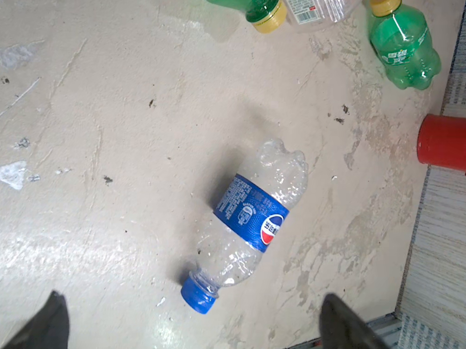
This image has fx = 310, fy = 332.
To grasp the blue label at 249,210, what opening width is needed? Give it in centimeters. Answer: 5.3 cm
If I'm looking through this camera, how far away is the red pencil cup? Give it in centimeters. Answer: 52.8 cm
